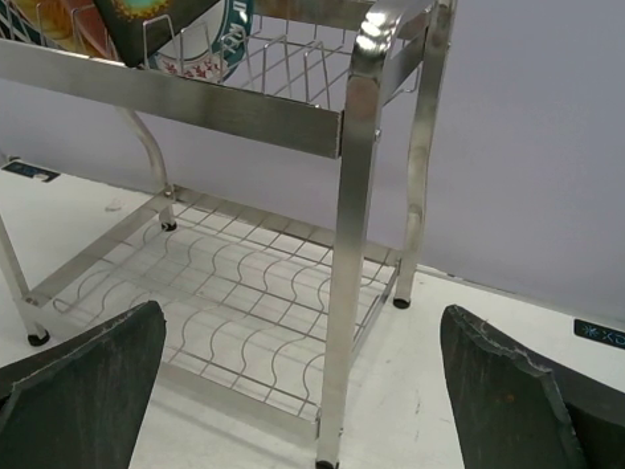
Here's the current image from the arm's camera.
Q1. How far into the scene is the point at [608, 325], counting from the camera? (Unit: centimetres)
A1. The distance between the lens and the point at [608, 325] is 67.9 centimetres.

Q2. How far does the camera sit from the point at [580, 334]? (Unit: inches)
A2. In camera coordinates, the point at [580, 334] has a depth of 26.1 inches.

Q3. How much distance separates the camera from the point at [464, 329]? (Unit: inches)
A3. In camera coordinates, the point at [464, 329] has a depth of 5.0 inches.

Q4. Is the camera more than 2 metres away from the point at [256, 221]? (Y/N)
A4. N

